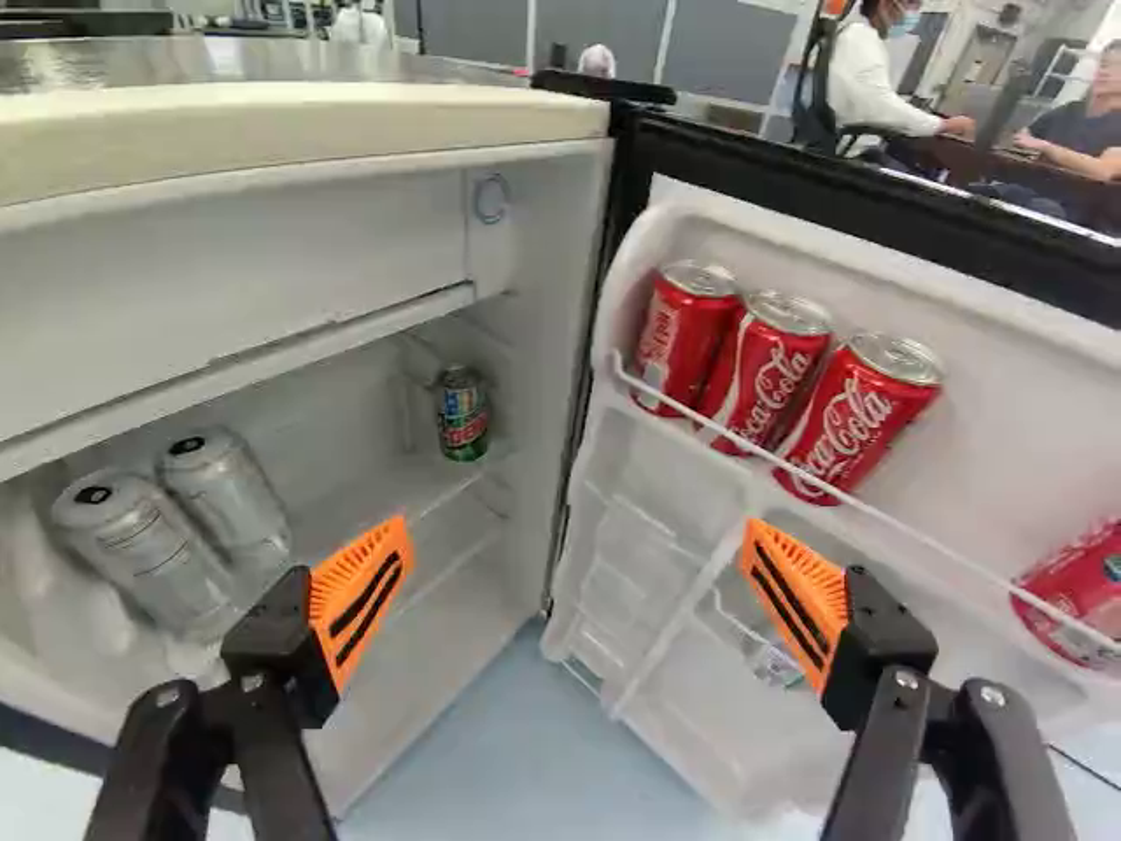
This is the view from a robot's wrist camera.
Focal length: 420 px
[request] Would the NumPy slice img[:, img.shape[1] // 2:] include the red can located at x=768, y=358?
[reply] yes
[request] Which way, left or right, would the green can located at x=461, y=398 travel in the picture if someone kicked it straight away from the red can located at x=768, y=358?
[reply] left
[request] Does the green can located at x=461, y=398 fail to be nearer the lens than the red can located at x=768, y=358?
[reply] yes
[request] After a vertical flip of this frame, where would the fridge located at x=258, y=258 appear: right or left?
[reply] left
